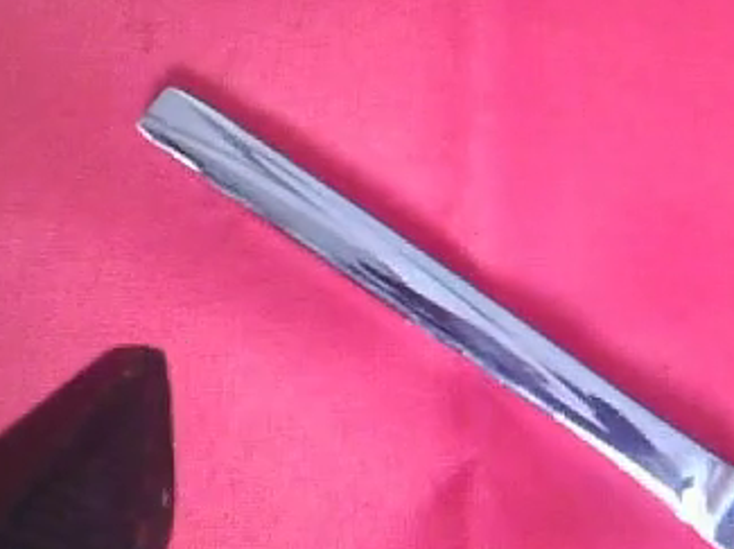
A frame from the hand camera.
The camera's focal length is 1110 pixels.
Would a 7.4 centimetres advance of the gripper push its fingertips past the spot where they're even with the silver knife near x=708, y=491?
Yes
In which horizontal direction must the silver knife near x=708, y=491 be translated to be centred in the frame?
left
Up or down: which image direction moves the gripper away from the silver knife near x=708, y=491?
up
